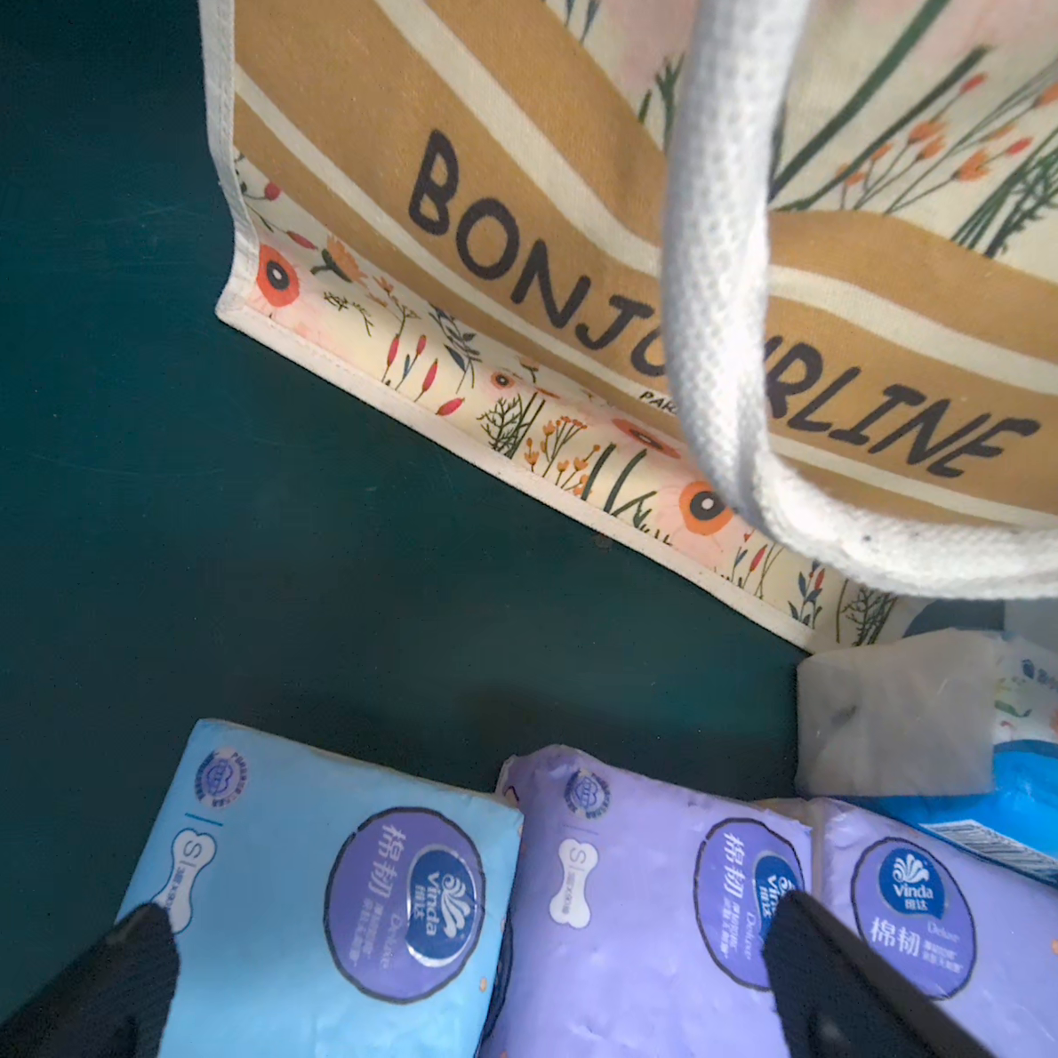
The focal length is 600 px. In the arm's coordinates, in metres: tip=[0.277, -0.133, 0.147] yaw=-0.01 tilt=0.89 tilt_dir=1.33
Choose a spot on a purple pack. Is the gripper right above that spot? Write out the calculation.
Purple pack: at (654, 870)
Where the gripper would land: (399, 852)
Gap right in the picture ≈ 0.076 m
Gap up in the picture ≈ -0.005 m
Picture right, in the arm's axes = (cos(yaw), sin(yaw)) = (cos(-0.01), sin(-0.01)) = (1.000, -0.010)
Picture up, in the arm's axes = (-sin(yaw), cos(yaw)) = (0.010, 1.000)
Move = gap right · picture right + gap up · picture up = 0.076 · (1.000, -0.010) + (-0.005) · (0.010, 1.000) = (0.076, -0.006) m
Goal = tip + move = (0.277, -0.133) + (0.076, -0.006) = (0.353, -0.139) m
Length of the move = √(0.076² + (-0.006)²) = 0.076 m
Lined up (within 0.02 m)? 0.076 ≥ 0.02, so no
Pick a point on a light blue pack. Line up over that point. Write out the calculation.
Light blue pack: at (329, 874)
Where the gripper would land: (399, 852)
Gap right in the picture ≈ -0.018 m
Gap up in the picture ≈ -0.004 m
Picture right, in the arm's axes = (cos(yaw), sin(yaw)) = (cos(-0.01), sin(-0.01)) = (1.000, -0.010)
Picture up, in the arm's axes = (-sin(yaw), cos(yaw)) = (0.010, 1.000)
Move = gap right · picture right + gap up · picture up = -0.018 · (1.000, -0.010) + (-0.004) · (0.010, 1.000) = (-0.018, -0.004) m
Goal = tip + move = (0.277, -0.133) + (-0.018, -0.004) = (0.259, -0.137) m
Length of the move = √((-0.018)² + (-0.004)²) = 0.018 m
Lined up before the move (within 0.02 m)? 0.018 < 0.02, so yes
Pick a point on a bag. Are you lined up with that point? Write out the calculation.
Bag: at (1010, 388)
Where the gripper would land: (399, 852)
Gap right in the picture ≈ 0.148 m
Gap up in the picture ≈ 0.108 m
Picture right, in the arm's axes = (cos(yaw), sin(yaw)) = (cos(-0.01), sin(-0.01)) = (1.000, -0.010)
Picture up, in the arm's axes = (-sin(yaw), cos(yaw)) = (0.010, 1.000)
Move = gap right · picture right + gap up · picture up = 0.148 · (1.000, -0.010) + 0.108 · (0.010, 1.000) = (0.149, 0.107) m
Goal = tip + move = (0.277, -0.133) + (0.149, 0.107) = (0.426, -0.026) m
Length of the move = √(0.149² + 0.107²) = 0.183 m
Lined up (within 0.02 m)? 0.183 ≥ 0.02, so no
